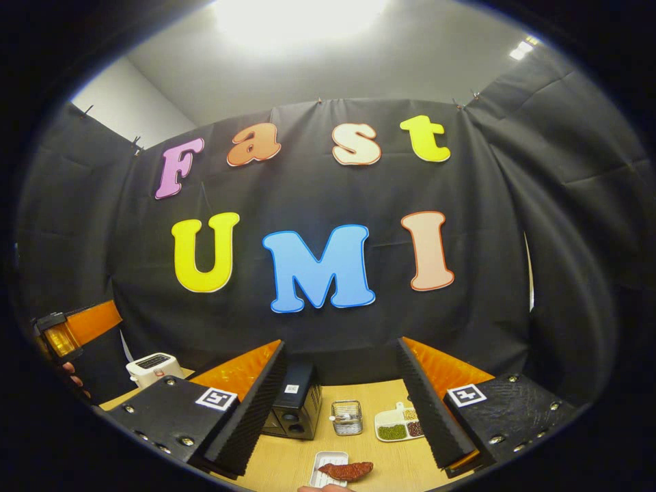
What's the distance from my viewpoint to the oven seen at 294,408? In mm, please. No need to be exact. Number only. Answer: 323
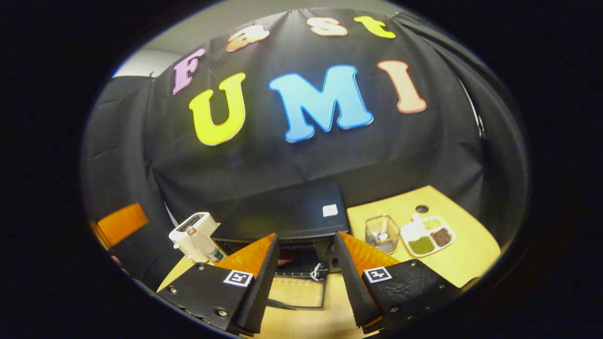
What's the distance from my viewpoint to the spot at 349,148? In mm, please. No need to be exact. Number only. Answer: 518
